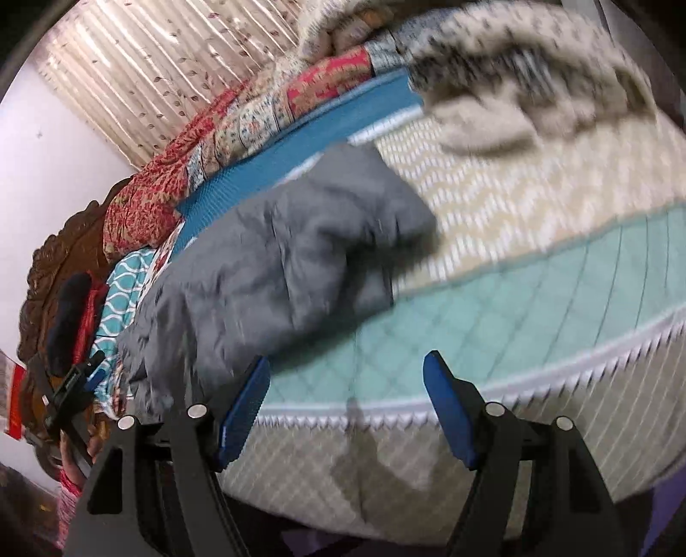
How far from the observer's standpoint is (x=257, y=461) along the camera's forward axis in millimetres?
185

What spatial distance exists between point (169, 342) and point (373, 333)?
0.600 ft

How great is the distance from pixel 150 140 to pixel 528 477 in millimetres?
1898

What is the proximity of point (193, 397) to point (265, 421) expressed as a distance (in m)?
0.079

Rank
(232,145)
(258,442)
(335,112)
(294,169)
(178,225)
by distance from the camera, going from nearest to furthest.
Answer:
(258,442), (294,169), (335,112), (232,145), (178,225)

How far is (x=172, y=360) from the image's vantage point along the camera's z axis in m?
0.198

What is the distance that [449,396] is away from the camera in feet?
0.271

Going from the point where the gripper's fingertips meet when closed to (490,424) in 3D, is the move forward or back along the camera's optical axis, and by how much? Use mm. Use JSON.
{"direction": "back", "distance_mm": 65}

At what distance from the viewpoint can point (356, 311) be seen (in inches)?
7.48

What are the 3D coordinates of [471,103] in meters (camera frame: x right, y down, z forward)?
(0.134, -0.201, 0.202)

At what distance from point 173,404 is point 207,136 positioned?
848mm

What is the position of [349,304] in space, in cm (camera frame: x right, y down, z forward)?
(0.3, 0.9, 18.9)

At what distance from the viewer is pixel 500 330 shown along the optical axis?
13.8 centimetres

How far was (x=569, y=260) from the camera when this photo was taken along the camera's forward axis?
0.126 m

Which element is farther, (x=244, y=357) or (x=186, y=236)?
(x=186, y=236)

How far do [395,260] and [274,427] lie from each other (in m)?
0.172

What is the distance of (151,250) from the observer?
912 millimetres

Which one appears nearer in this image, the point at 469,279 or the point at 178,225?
the point at 469,279

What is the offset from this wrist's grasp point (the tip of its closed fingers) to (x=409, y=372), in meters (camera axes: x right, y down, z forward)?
(0.040, 0.015, 0.032)

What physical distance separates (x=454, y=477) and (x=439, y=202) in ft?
0.702

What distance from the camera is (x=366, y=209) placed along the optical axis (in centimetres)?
16.6

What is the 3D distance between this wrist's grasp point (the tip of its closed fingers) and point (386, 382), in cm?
5.1

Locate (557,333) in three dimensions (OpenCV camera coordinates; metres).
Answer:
(0.123, 0.024, 0.115)

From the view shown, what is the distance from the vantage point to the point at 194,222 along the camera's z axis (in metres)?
0.697

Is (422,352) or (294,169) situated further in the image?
(294,169)

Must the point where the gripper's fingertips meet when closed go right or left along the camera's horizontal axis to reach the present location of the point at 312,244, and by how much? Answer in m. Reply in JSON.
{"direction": "left", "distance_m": 0.021}

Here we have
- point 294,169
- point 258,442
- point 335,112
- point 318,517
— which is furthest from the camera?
point 335,112
